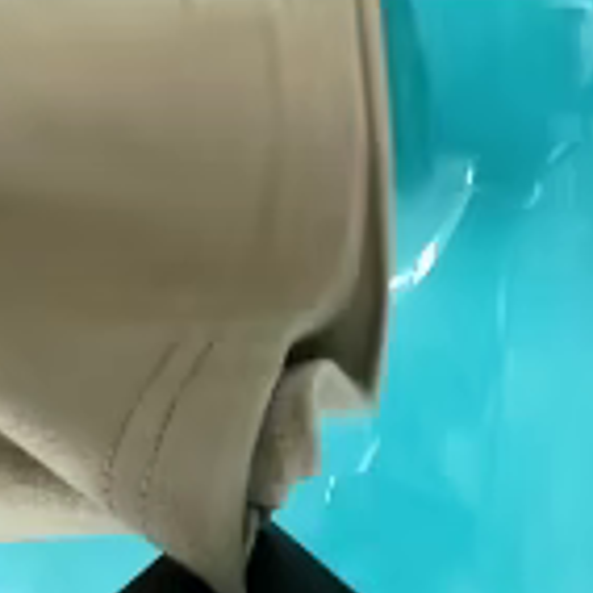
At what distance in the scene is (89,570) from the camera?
343 millimetres

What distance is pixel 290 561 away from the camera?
141 millimetres

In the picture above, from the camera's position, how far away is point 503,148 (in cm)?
24.5

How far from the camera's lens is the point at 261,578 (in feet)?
0.461

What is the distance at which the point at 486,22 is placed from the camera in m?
0.232

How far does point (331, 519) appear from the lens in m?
0.305
